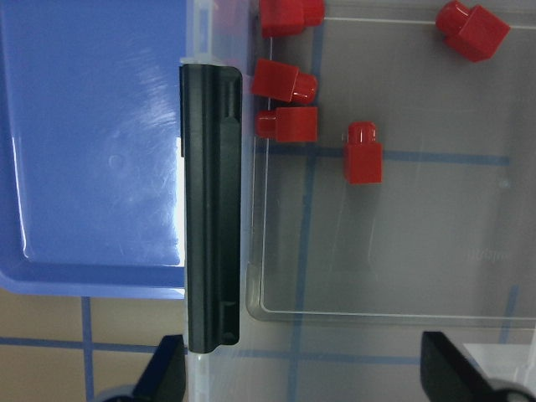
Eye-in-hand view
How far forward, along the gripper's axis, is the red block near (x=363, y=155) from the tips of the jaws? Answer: 20.7 cm
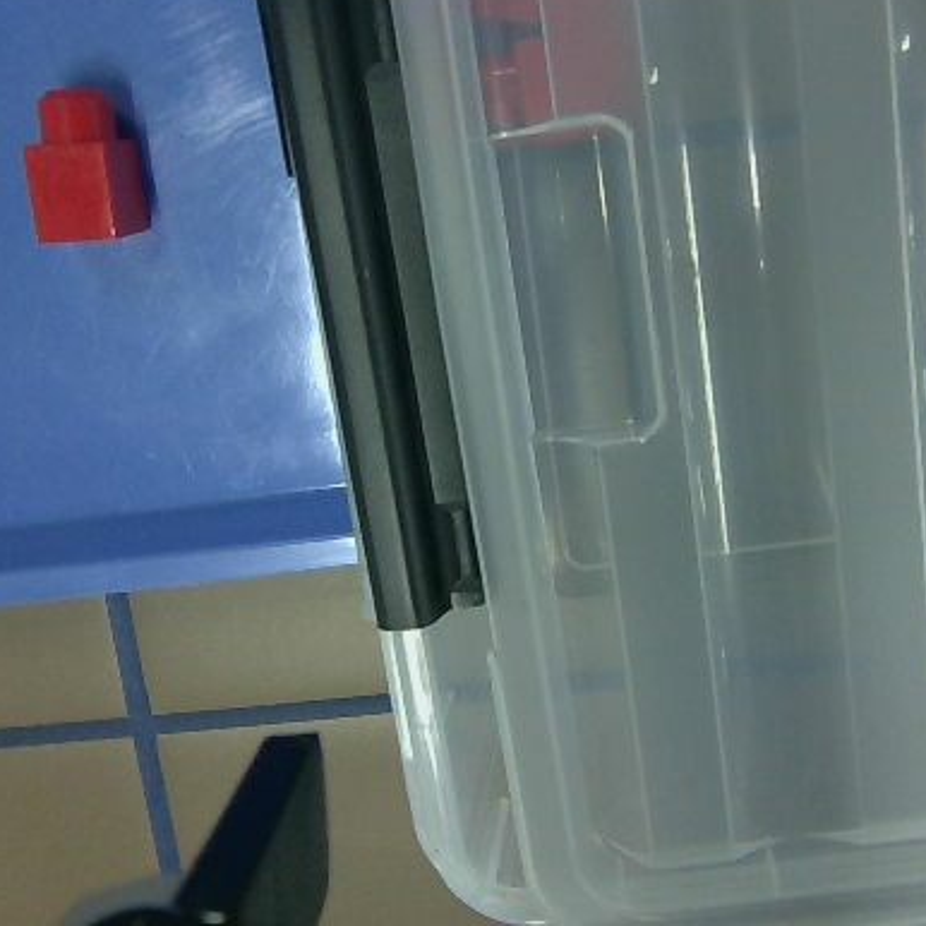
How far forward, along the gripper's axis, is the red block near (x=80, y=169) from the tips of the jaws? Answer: 26.2 cm
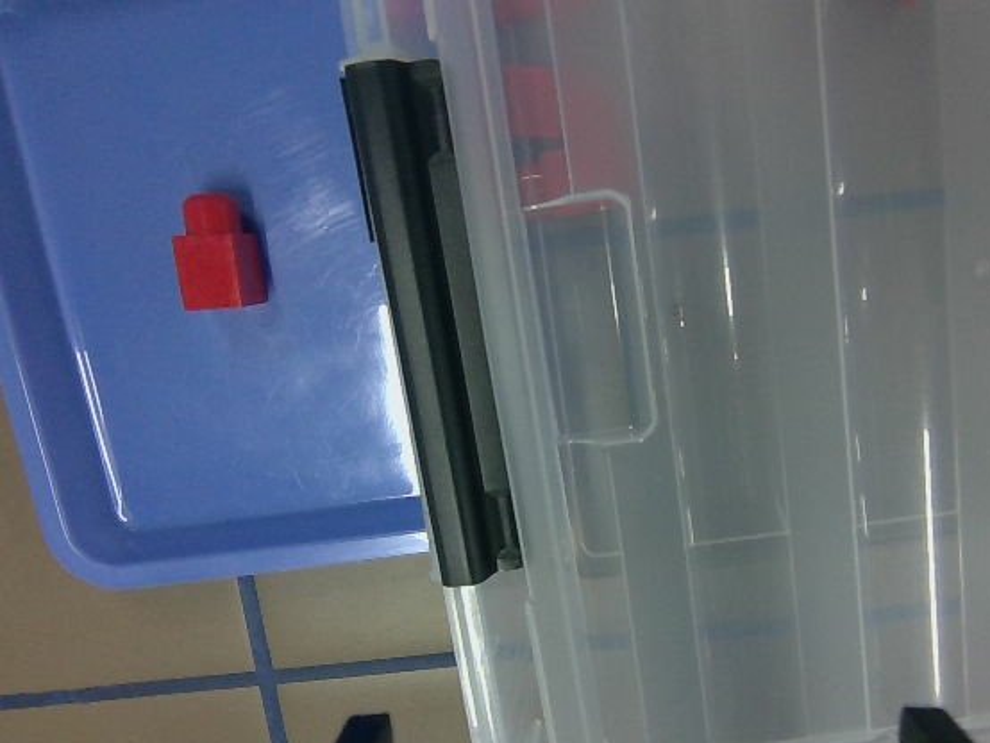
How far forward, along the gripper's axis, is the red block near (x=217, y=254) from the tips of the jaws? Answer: 26.2 cm
